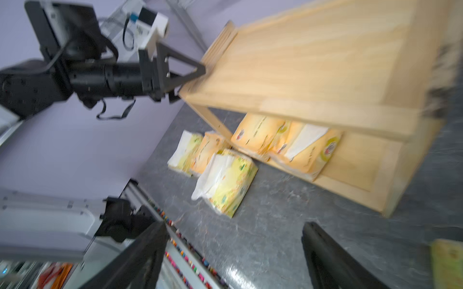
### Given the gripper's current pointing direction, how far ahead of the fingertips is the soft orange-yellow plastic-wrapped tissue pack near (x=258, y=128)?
~278 mm

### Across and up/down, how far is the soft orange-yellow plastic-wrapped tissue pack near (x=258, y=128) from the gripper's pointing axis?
56 mm right; 53 mm down

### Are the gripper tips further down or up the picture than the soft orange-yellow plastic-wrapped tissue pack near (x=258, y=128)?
down

